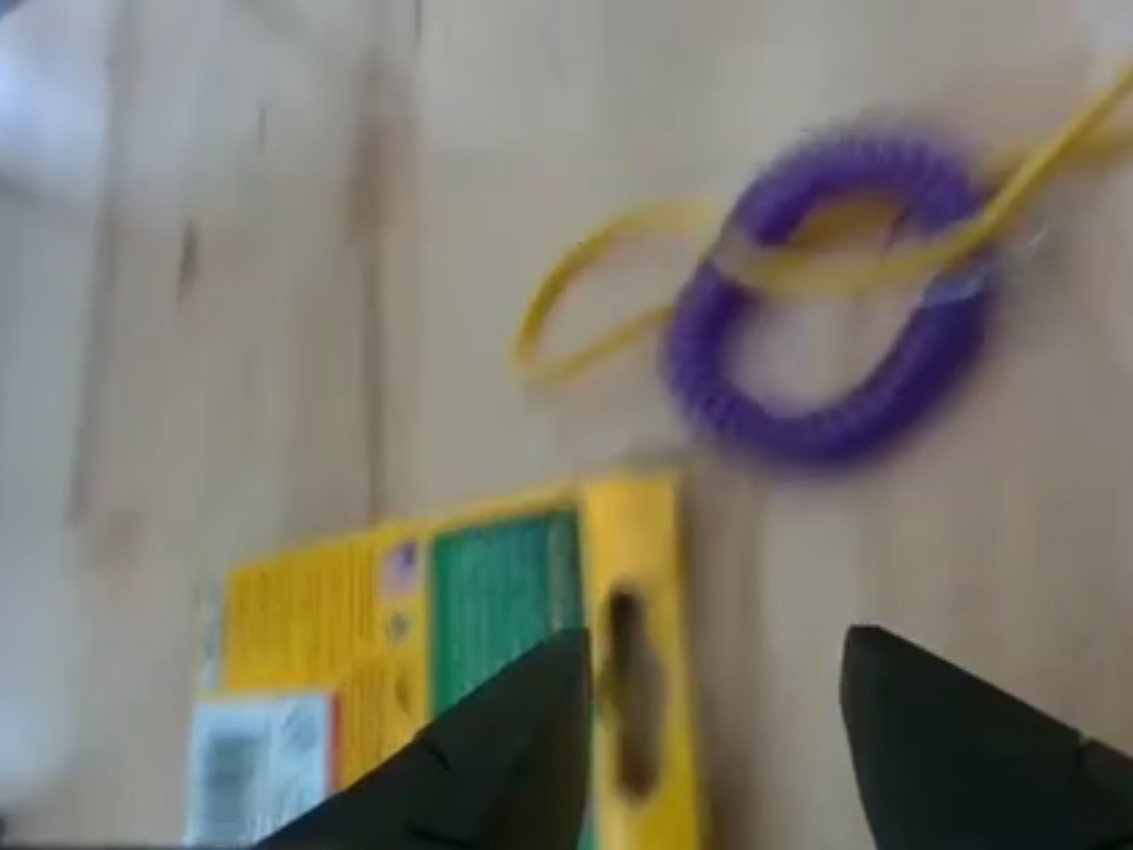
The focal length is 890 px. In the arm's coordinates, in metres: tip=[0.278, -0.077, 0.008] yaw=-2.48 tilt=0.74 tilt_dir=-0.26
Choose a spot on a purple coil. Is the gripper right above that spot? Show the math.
Purple coil: at (892, 163)
Where the gripper would land: (771, 665)
Error right in the image ≈ 0.020 m
Error up in the image ≈ 0.072 m
Image right, in the arm's axes = (cos(yaw), sin(yaw)) = (cos(-2.48), sin(-2.48)) = (-0.789, -0.614)
Image up, in the arm's axes = (-sin(yaw), cos(yaw)) = (0.614, -0.789)
Move = error right * image right + error up * image up = 0.020 * (-0.789, -0.614) + 0.072 * (0.614, -0.789) = (0.028, -0.069) m
Target = tip + move = (0.278, -0.077) + (0.028, -0.069) = (0.306, -0.146) m
Distance to move = sqrt(0.028^2 + (-0.069)^2) = 0.074 m
Lined up (within 0.02 m)? 0.074 >= 0.02, so no
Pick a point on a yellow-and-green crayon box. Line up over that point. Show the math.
Yellow-and-green crayon box: at (361, 628)
Where the gripper would land: (771, 665)
Error right in the image ≈ -0.077 m
Error up in the image ≈ 0.008 m
Image right, in the arm's axes = (cos(yaw), sin(yaw)) = (cos(-2.48), sin(-2.48)) = (-0.789, -0.614)
Image up, in the arm's axes = (-sin(yaw), cos(yaw)) = (0.614, -0.789)
Move = error right * image right + error up * image up = -0.077 * (-0.789, -0.614) + 0.008 * (0.614, -0.789) = (0.066, 0.041) m
Target = tip + move = (0.278, -0.077) + (0.066, 0.041) = (0.344, -0.036) m
Distance to move = sqrt(0.066^2 + 0.041^2) = 0.078 m
Already lined up (within 0.02 m)? 0.078 >= 0.02, so no
